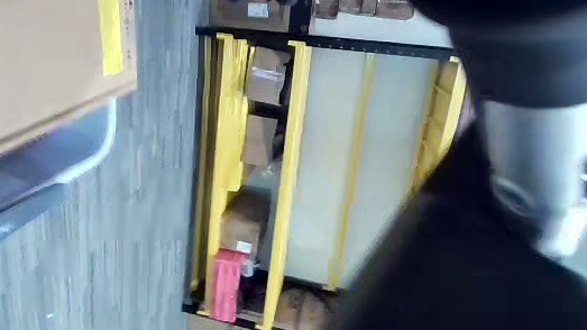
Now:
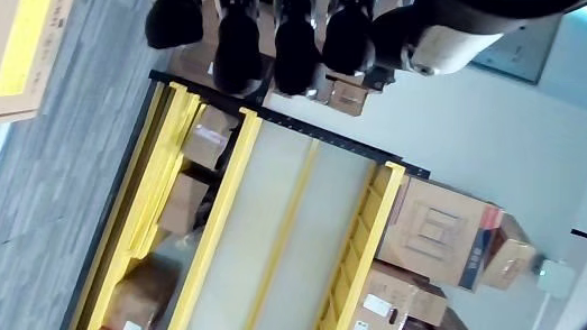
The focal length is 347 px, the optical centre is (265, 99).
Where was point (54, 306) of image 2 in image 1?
[177, 240]
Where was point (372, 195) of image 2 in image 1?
[439, 94]
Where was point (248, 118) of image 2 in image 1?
[298, 49]
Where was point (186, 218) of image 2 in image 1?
[265, 151]
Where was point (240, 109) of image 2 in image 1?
[289, 43]
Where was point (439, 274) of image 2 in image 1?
hidden
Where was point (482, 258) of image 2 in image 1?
hidden
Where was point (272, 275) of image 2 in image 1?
[353, 185]
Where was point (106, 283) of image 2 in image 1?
[212, 215]
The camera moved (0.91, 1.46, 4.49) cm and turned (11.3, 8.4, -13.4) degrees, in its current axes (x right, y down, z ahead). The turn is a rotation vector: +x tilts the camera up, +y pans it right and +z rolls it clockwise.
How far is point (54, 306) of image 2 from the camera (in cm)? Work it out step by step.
Match in image 1: (177, 240)
Lens distortion: small
Without the rotation = (177, 240) rotated by (-11.3, -8.4, 13.4) degrees = (63, 303)
Shift in x = 63 - 54 = 9 px, too small to triangulate
Depth ≈ 147.1 cm
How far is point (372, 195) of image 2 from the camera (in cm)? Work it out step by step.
Match in image 1: (439, 94)
Lens distortion: small
Without the rotation = (439, 94) rotated by (-11.3, -8.4, 13.4) degrees = (372, 195)
Shift in x = 372 - 372 = 0 px, too small to triangulate
Depth ≈ 171.6 cm
